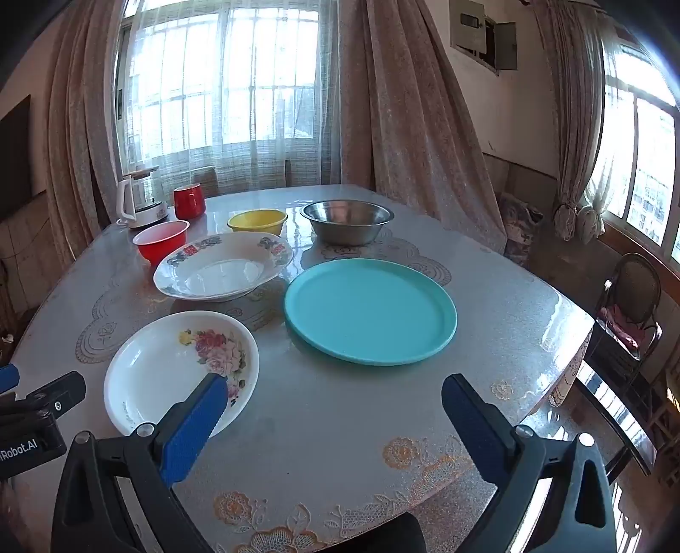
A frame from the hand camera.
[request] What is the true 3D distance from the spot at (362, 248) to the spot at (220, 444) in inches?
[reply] 15.2
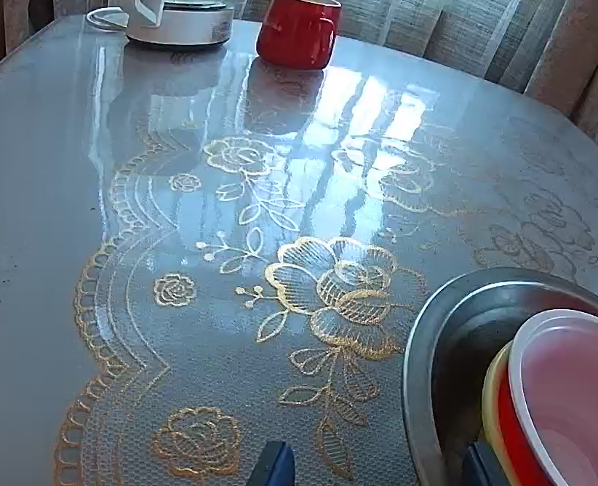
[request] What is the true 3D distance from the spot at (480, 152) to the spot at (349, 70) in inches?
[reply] 8.4
